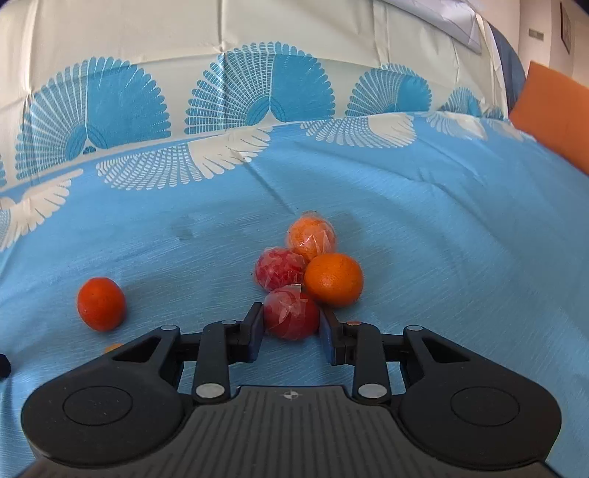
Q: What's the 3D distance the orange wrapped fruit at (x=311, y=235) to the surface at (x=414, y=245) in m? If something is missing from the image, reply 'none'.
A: 0.092 meters
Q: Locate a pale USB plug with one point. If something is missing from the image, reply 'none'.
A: none
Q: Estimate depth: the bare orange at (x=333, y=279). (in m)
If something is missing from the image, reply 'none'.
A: 0.155 meters
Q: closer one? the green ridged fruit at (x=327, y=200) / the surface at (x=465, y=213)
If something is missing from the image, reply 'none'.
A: none
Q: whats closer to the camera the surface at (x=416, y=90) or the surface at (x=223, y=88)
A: The surface at (x=223, y=88)
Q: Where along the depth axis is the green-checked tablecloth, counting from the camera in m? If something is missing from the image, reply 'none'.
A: none
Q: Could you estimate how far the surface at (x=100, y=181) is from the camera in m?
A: 0.291 meters
